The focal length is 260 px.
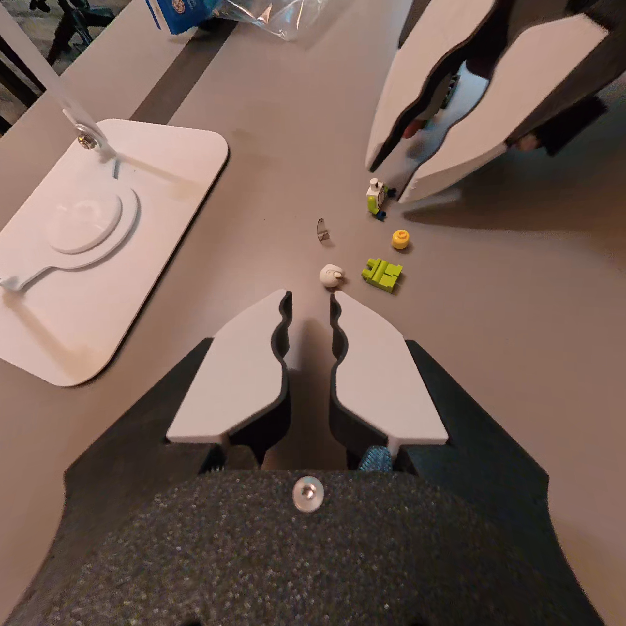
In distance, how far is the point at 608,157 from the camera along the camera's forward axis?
0.167 metres

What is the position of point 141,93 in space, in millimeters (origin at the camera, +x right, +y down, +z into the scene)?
(-178, -228, 273)

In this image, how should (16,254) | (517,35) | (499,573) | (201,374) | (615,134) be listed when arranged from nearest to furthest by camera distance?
(499,573)
(201,374)
(517,35)
(615,134)
(16,254)

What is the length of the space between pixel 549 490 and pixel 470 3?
21.7 centimetres

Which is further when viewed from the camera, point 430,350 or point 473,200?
point 473,200

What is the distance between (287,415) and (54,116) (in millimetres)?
417

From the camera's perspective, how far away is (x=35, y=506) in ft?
0.488

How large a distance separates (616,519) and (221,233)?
0.844ft

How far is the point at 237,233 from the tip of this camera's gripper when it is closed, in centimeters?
8.8

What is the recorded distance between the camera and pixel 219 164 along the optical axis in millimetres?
214

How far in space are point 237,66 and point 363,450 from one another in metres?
0.353

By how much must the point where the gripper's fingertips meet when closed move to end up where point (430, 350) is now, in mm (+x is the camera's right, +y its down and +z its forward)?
(66, 30, 1)

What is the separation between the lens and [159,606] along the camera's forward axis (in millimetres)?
37

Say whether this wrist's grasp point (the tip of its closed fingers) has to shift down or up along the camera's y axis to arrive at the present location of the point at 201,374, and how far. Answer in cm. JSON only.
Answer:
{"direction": "down", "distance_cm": 2.8}

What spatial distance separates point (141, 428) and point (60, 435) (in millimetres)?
157

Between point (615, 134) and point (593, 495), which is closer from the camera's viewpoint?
point (593, 495)

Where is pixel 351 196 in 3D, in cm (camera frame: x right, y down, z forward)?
(2.8, -8.3, 18.8)

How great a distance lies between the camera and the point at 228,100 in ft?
0.810

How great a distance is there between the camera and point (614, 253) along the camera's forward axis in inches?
5.77

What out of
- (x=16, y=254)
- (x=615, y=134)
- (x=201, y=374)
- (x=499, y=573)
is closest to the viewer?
(x=499, y=573)

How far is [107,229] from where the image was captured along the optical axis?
0.650ft

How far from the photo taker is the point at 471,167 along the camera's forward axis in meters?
0.136

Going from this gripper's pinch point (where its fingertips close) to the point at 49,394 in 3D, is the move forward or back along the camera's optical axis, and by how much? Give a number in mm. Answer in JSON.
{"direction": "forward", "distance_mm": 28}

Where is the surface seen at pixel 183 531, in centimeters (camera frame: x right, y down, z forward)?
(-2.2, 3.7, 4.4)

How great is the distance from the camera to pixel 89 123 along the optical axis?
210 mm

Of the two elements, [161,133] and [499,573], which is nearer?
[499,573]

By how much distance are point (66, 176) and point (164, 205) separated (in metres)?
0.114
